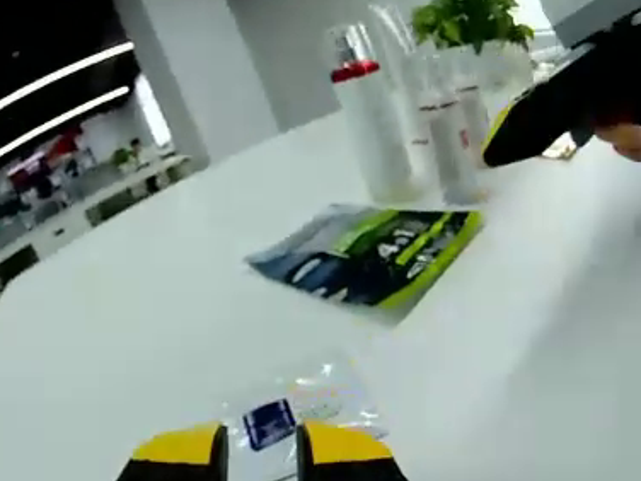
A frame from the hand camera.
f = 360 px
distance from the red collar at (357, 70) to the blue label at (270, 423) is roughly 10.6 inches
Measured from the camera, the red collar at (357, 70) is 11.2 inches away.
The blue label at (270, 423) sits 5.8 inches from the camera.
